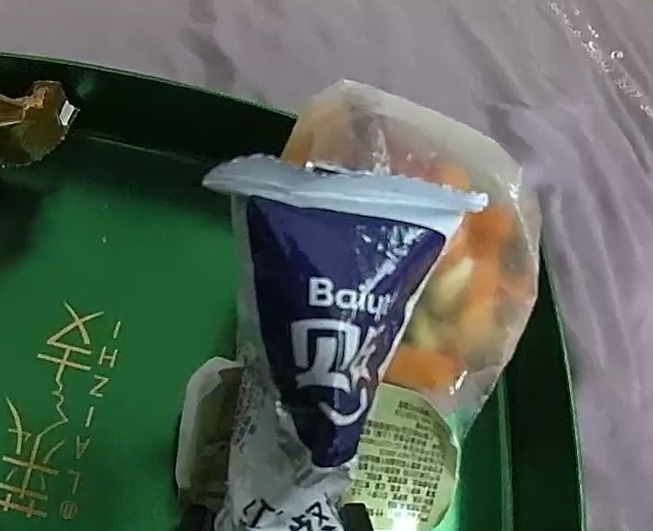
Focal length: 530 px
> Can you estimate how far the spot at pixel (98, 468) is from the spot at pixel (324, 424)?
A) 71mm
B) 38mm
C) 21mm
A
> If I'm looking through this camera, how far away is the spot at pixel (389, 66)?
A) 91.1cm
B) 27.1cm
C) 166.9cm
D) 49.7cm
B
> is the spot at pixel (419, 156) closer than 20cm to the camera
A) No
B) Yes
B
